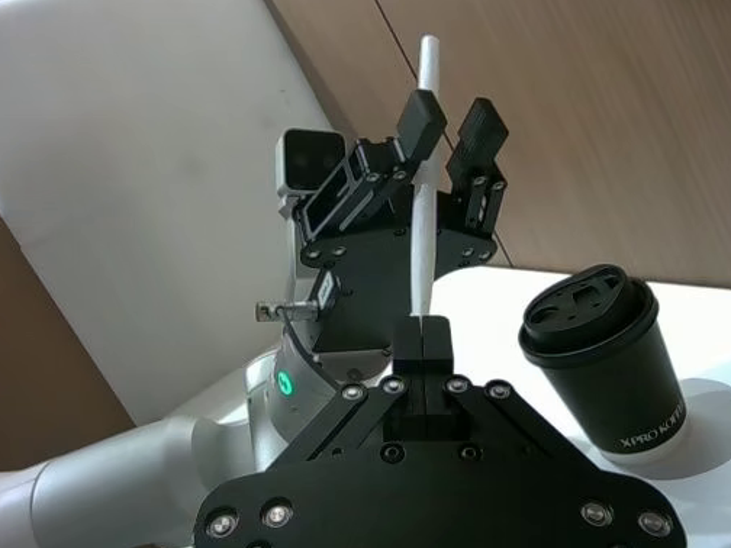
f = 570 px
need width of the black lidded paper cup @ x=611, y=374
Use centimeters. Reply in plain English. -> About 7.2 cm, judging by the image.
